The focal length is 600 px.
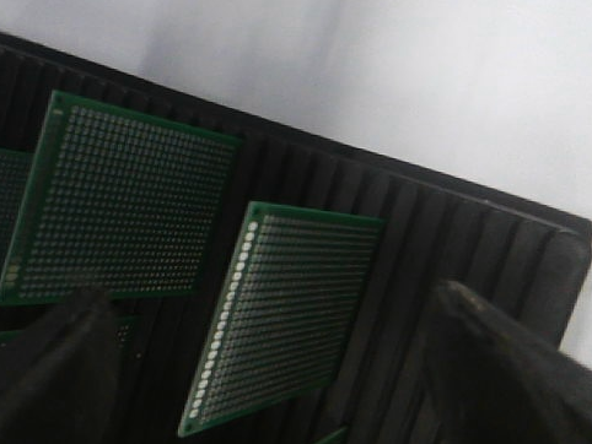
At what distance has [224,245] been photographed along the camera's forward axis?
0.716 feet

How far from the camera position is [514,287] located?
0.201m

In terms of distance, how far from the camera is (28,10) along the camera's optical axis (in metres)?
0.270

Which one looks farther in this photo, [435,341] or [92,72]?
[92,72]

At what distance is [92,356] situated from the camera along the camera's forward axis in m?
0.096

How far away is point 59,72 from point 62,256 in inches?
3.66

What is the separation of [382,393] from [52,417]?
5.75 inches

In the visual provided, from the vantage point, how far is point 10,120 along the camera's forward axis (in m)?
0.231

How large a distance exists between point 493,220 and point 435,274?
0.084 feet

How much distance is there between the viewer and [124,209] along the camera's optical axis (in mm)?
180

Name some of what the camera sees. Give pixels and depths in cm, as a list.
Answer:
- rack (457, 239): 20.4 cm

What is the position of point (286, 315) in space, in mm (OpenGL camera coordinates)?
(-3, -26, -172)

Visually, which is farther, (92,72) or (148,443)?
(92,72)

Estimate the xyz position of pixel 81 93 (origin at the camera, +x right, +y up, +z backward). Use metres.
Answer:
(-0.082, 0.049, -0.226)

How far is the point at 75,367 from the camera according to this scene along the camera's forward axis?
0.088m

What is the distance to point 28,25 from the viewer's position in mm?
270

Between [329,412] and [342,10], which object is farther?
[342,10]

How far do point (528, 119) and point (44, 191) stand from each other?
0.574 ft
